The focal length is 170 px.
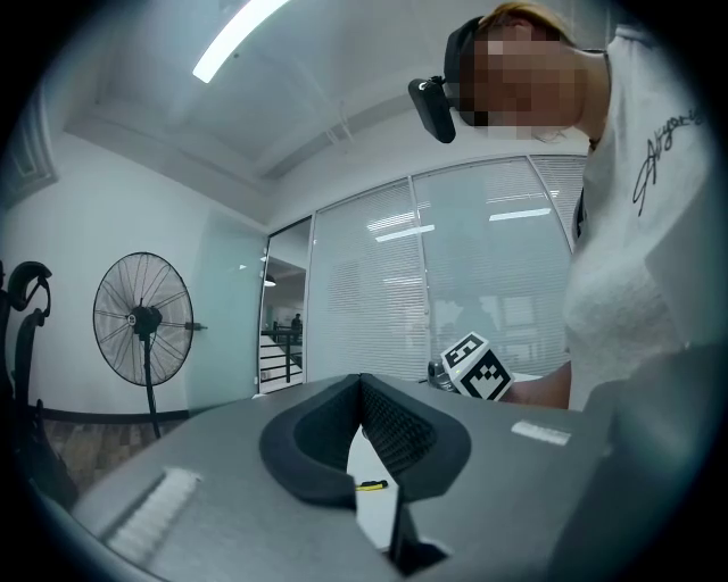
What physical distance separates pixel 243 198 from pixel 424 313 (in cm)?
275.4

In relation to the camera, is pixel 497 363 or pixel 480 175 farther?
pixel 480 175

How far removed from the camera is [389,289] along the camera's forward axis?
128.7 centimetres

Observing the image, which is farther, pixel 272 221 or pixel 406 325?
pixel 272 221

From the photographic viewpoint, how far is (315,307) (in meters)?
1.579

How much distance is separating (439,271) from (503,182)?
0.932 metres

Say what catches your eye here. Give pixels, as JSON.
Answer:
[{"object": "knife", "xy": [373, 484]}]

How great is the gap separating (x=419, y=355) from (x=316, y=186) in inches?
86.25

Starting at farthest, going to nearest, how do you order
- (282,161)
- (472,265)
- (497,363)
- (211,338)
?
1. (282,161)
2. (211,338)
3. (472,265)
4. (497,363)

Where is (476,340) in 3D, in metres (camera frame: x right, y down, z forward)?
(0.149, 0.067, 0.200)

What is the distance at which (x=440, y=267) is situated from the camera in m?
1.142

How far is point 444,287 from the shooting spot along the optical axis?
3.647ft

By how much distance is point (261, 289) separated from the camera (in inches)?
83.66

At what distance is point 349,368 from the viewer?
1307 millimetres

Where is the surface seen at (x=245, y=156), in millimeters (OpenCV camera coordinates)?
(-1817, -2053, 1904)

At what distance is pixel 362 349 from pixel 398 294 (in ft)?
1.665

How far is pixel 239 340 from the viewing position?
1779mm

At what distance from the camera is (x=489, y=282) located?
97.8 centimetres
